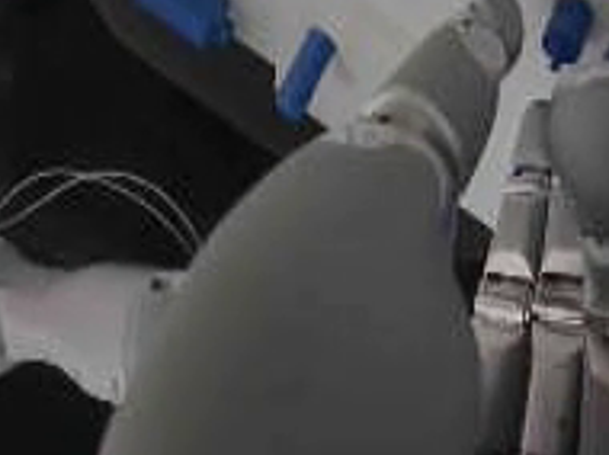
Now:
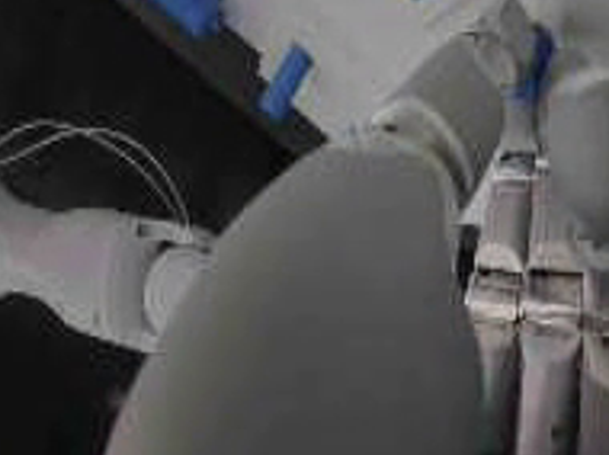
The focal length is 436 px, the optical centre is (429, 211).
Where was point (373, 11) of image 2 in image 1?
out of view
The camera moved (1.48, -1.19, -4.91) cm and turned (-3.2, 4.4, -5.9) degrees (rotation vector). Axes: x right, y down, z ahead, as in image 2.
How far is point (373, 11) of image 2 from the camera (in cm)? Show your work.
In image 1: out of view, so can't triangulate
Depth by eye ≈ 18.7 cm
